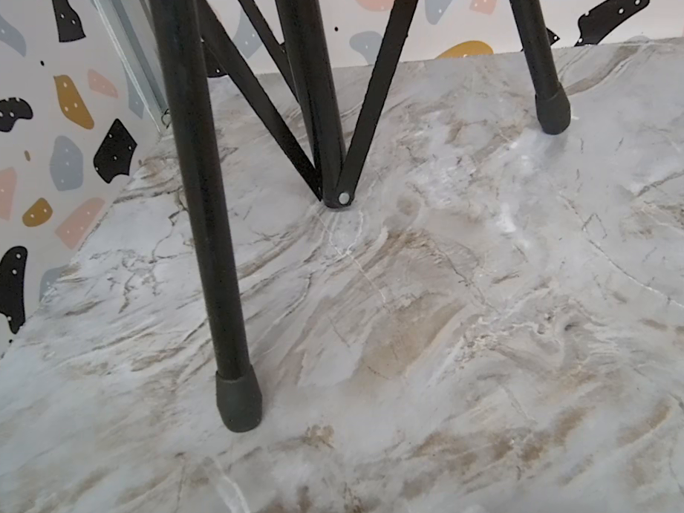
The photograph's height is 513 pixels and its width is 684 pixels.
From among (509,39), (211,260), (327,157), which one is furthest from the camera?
(509,39)

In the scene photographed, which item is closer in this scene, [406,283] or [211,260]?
[211,260]

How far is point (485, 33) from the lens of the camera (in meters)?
0.425

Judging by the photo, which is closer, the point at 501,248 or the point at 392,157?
the point at 501,248

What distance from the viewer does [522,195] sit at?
283 millimetres

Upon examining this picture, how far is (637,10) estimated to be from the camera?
39.8 centimetres

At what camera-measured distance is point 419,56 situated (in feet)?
1.479

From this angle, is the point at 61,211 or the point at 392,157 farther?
the point at 61,211

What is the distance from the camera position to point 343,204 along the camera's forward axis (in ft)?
0.968

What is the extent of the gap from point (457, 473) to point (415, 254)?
0.385 ft

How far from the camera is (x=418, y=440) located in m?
0.188

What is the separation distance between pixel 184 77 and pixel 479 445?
0.155 meters

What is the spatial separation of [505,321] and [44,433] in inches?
8.58

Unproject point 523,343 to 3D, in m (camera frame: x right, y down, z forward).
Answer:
(0.079, 0.036, 0.212)

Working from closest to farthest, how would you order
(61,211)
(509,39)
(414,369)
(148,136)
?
(414,369) → (61,211) → (509,39) → (148,136)

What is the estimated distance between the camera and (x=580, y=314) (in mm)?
217

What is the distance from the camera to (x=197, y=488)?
0.192m

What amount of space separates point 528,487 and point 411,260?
0.409 ft

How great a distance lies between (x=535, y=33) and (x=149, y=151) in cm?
28.6

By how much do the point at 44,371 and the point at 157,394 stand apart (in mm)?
73

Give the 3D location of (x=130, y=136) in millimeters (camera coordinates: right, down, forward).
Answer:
(-181, -92, 461)

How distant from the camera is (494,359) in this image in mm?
209

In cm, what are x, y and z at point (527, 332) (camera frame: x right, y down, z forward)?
(8.2, 3.2, 21.5)
